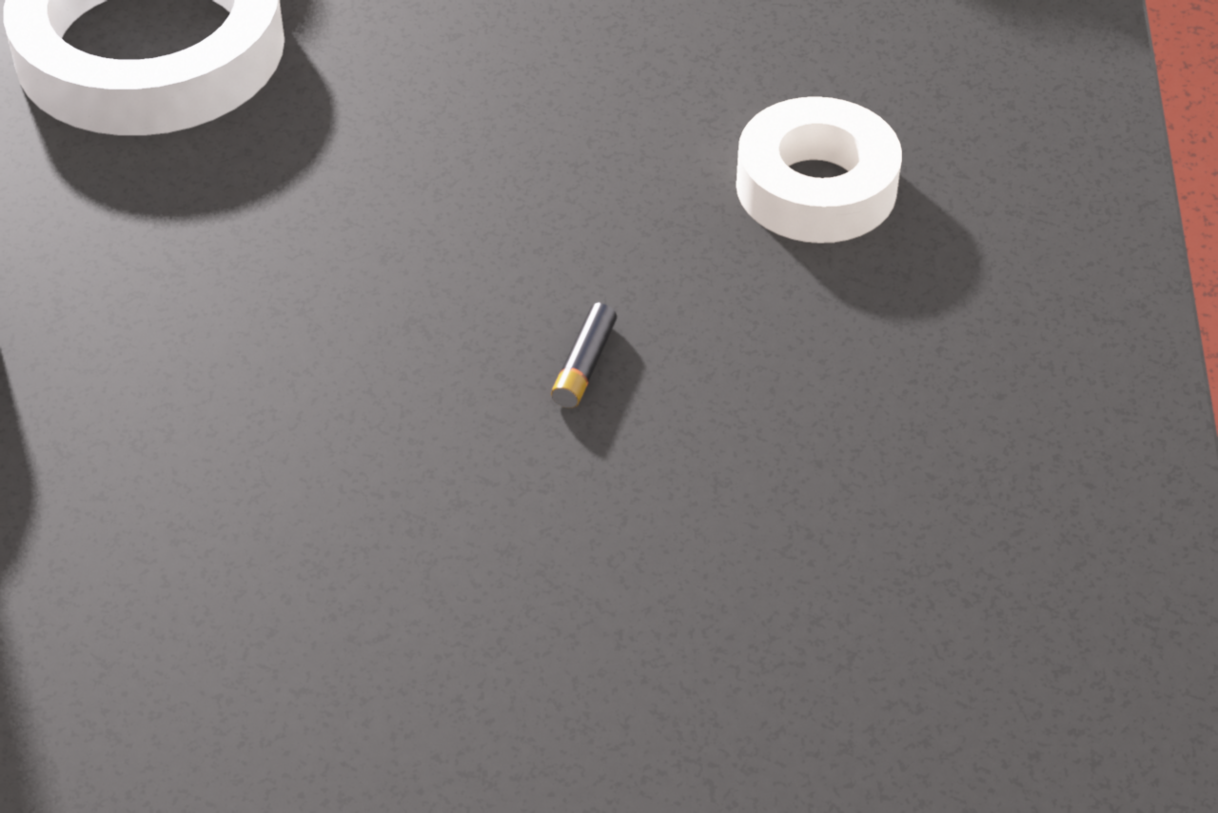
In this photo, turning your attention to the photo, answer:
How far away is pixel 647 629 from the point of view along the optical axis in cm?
74.1

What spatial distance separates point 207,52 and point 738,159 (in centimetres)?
21.5

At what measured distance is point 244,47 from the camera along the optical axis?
0.900 metres

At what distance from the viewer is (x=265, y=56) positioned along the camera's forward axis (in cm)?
91.5

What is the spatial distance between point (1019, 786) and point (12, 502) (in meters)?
0.349

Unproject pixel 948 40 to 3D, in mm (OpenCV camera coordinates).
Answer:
(141, -152, 943)

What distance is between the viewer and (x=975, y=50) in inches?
36.93

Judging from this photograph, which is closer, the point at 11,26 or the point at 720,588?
the point at 720,588

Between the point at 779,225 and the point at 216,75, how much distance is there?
0.755 ft

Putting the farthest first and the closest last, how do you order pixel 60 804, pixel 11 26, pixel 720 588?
pixel 11 26 → pixel 720 588 → pixel 60 804

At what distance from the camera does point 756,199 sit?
0.863 metres

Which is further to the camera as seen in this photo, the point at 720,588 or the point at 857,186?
the point at 857,186

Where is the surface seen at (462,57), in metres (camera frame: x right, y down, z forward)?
(-0.060, -0.143, 0.934)

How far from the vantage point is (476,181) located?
0.884 m

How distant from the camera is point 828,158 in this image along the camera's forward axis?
0.892 m

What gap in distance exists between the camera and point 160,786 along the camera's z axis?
0.700 meters

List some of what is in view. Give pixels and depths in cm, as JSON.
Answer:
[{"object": "battery", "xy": [583, 355], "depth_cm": 80.8}]

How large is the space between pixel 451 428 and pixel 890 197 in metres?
0.196
